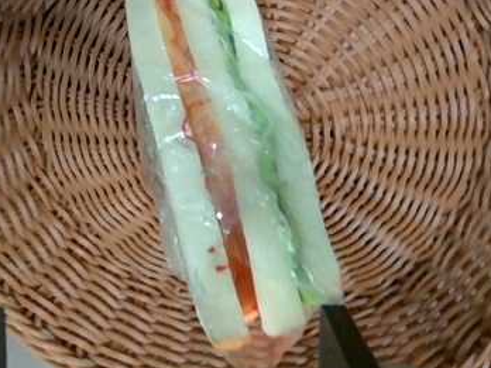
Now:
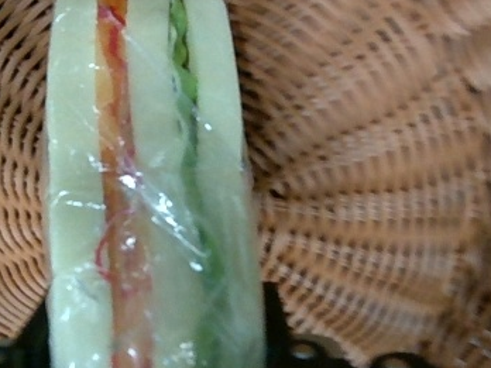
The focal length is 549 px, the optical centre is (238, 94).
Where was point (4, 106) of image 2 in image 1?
[106, 99]
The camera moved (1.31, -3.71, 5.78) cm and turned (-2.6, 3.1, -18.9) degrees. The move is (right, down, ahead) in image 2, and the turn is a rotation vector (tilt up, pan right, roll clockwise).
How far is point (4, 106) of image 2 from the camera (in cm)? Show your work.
Same point in image 1: (106, 99)
Lens distortion: small
With the camera's turn undone = (106, 99) rotated by (2.6, -3.1, 18.9) degrees = (84, 26)
Parallax in x = 84 - 4 = 80 px
Pixels from centre = 84 - 238 = -154 px
Depth = (focal length · move right - pixels from centre · move ahead) / parallax = (549 · 1.31 - (-154) · 5.78) / 80 = (719.19 - (-890.12)) / 80 = 1609.31 / 80 = 20.1 cm
